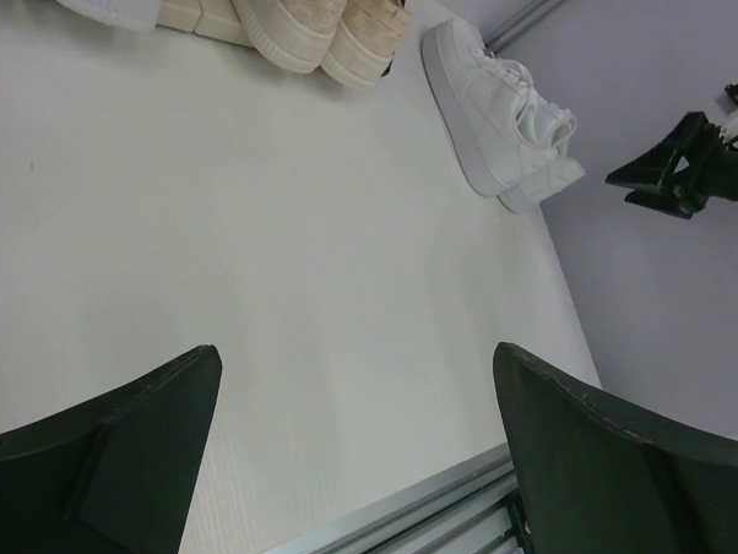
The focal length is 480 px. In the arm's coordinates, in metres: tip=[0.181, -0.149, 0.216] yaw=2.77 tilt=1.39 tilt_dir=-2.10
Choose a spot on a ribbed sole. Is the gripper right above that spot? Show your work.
Ribbed sole: pixel (349, 61)
Spot straight below the gripper: (135, 439)
Error right in the picture ≈ 0.112 m
Error up in the picture ≈ 0.367 m
Picture right, in the arm's axes = (cos(yaw), sin(yaw)) = (cos(2.77), sin(2.77)) = (-0.932, 0.363)
Picture up, in the arm's axes = (-sin(yaw), cos(yaw)) = (-0.363, -0.932)
Move = error right × picture right + error up × picture up = 0.112 × (-0.932, 0.363) + 0.367 × (-0.363, -0.932) = (-0.238, -0.301) m
New position = tip + move = (0.181, -0.149) + (-0.238, -0.301) = (-0.057, -0.450) m
Length of the move = √((-0.238)² + (-0.301)²) = 0.384 m
Lined up (within 0.02 m)? 0.384 ≥ 0.02, so no
